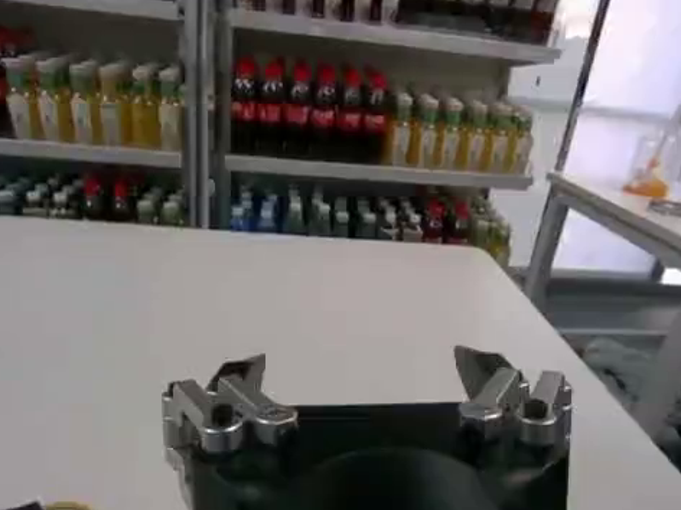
- Tell me the distance from the viewpoint to pixel (280, 219). [feet]
- 4.6 ft
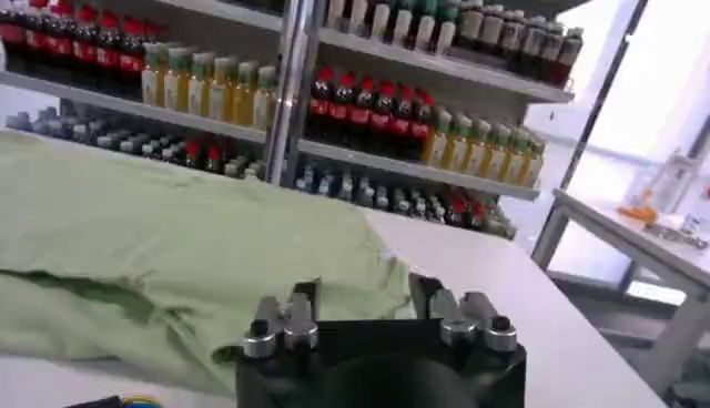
- Tell me the distance from the viewpoint to pixel (585, 299). [feet]
- 7.2 ft
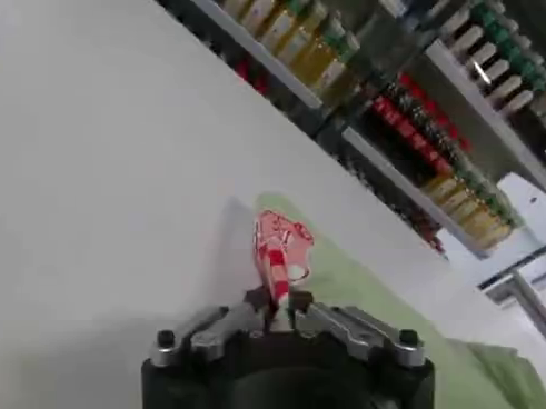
- Tell me the distance from the viewpoint to pixel (249, 112). [feet]
- 1.4 ft
